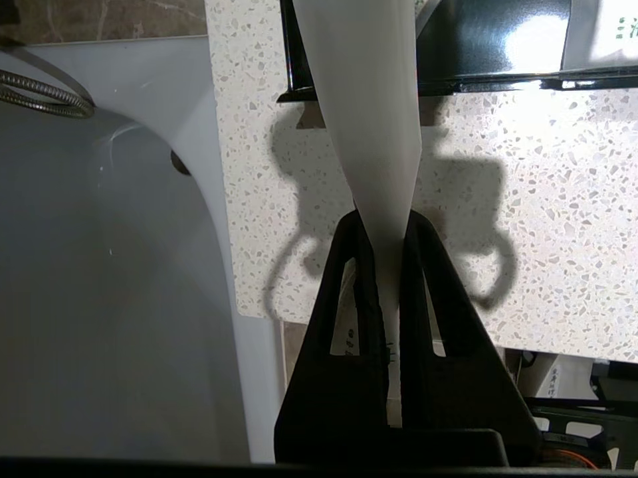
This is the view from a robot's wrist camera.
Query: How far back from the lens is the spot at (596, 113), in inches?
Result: Approximately 8.5 inches.
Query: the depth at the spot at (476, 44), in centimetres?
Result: Approximately 21.7 centimetres.
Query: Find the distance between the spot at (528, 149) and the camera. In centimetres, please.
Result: Approximately 23.2 centimetres.
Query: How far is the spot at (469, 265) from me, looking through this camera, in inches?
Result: Approximately 10.3 inches.
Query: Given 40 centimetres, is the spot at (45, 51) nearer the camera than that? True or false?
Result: False.
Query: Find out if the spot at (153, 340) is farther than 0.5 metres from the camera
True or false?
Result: True.
